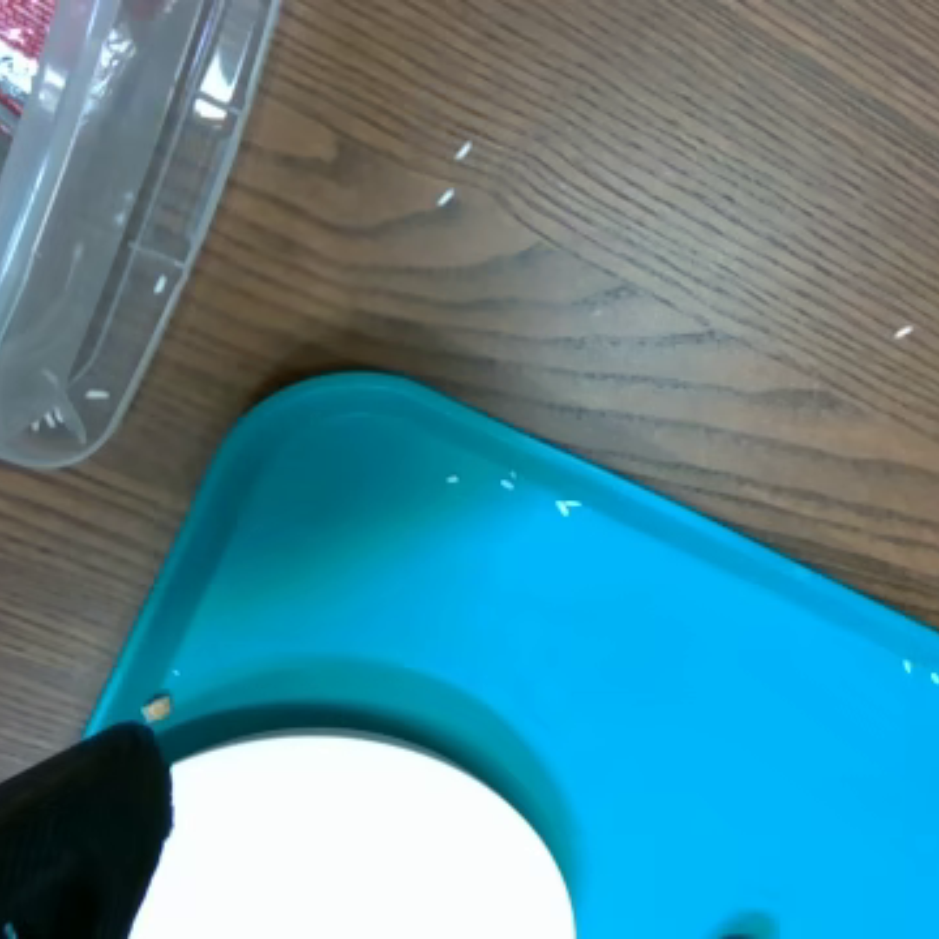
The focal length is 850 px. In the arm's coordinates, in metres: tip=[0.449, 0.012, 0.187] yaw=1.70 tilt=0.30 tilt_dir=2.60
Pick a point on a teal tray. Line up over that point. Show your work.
Teal tray: at (442, 590)
Spot straight below the gripper: (463, 451)
Offset right in the image ~ -0.008 m
Offset up in the image ~ -0.048 m
Image right, in the arm's axes = (cos(yaw), sin(yaw)) = (cos(1.70), sin(1.70)) = (-0.129, 0.992)
Image up, in the arm's axes = (-sin(yaw), cos(yaw)) = (-0.992, -0.129)
Move = offset right * image right + offset up * image up = -0.008 * (-0.129, 0.992) + (-0.048) * (-0.992, -0.129) = (0.049, -0.002) m
Target = tip + move = (0.449, 0.012) + (0.049, -0.002) = (0.498, 0.010) m
Length of the move = sqrt(0.049**2 + (-0.002)**2) = 0.049 m
Lined up before the move (within 0.02 m)? 0.049 >= 0.02, so no
